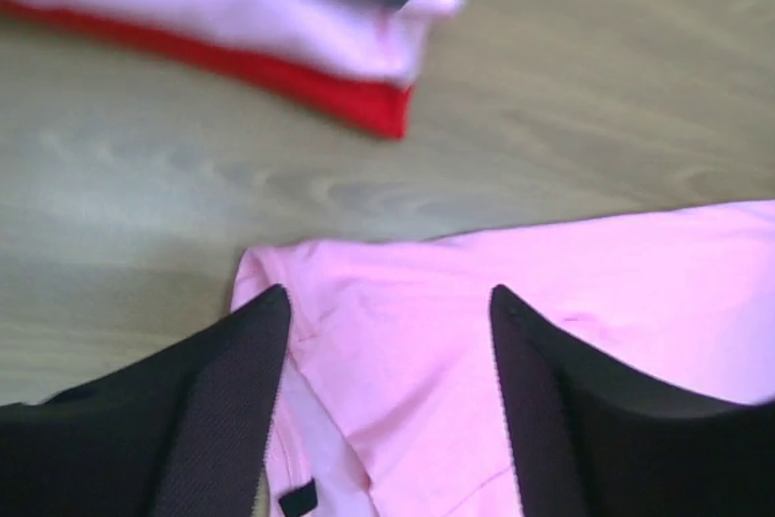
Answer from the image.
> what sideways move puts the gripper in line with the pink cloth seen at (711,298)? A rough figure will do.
0.26 meters to the right.
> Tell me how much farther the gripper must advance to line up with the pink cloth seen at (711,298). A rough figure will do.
~0.15 meters.
